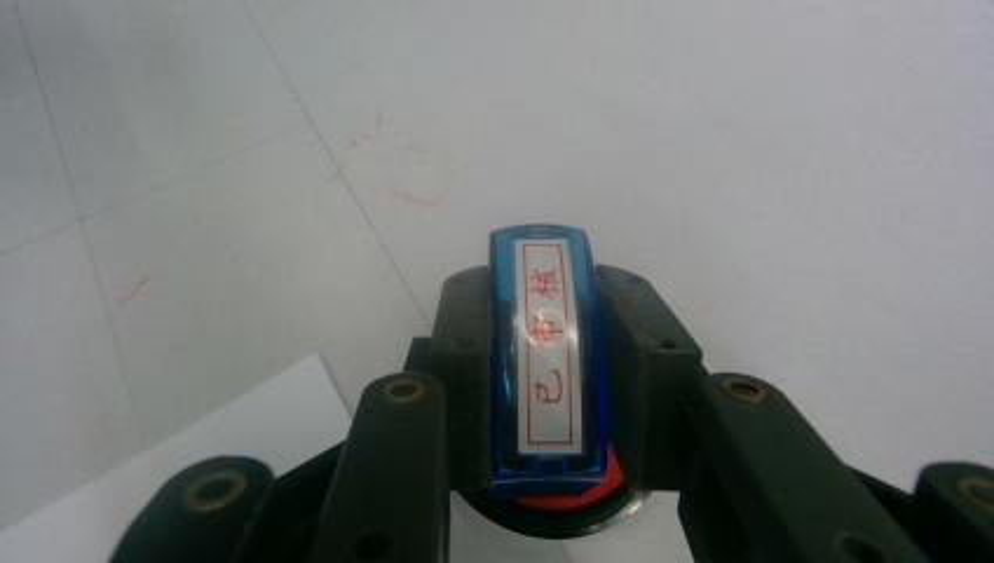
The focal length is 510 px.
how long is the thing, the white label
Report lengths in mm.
38
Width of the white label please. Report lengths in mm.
10
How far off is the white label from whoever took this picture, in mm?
86
